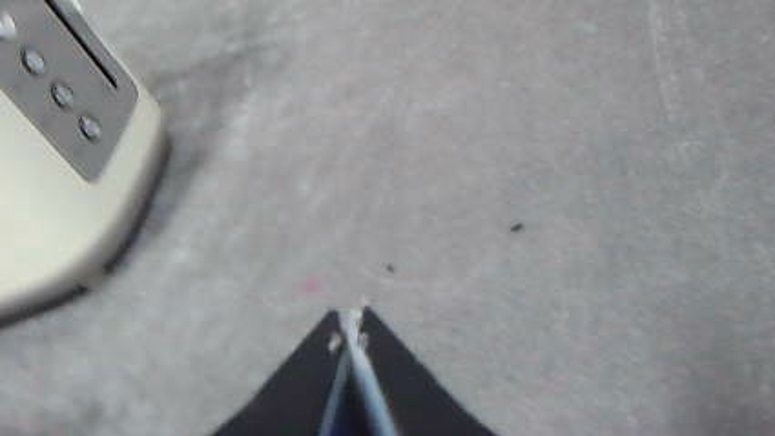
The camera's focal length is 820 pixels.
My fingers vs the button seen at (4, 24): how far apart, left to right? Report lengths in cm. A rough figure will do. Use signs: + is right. -16
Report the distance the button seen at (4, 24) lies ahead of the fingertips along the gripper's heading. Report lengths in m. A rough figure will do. 0.27
